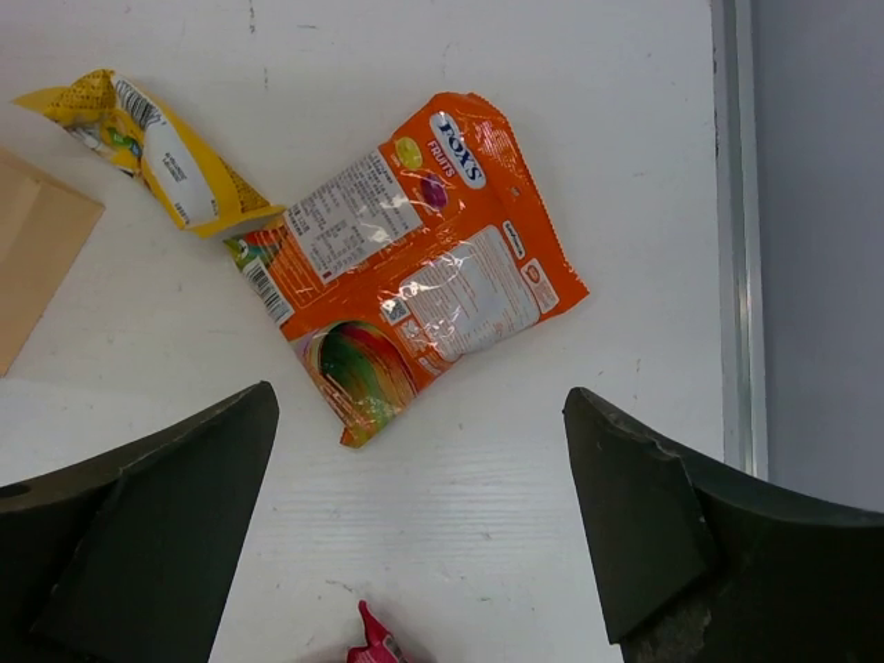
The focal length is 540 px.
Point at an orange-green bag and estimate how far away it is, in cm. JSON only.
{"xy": [415, 283], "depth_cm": 27.6}
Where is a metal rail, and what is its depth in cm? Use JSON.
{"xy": [732, 235], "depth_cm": 33.2}
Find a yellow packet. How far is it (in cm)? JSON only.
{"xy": [145, 138], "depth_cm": 26.2}
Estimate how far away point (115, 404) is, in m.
0.298
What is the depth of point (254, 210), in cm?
29.1
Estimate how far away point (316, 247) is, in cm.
27.7
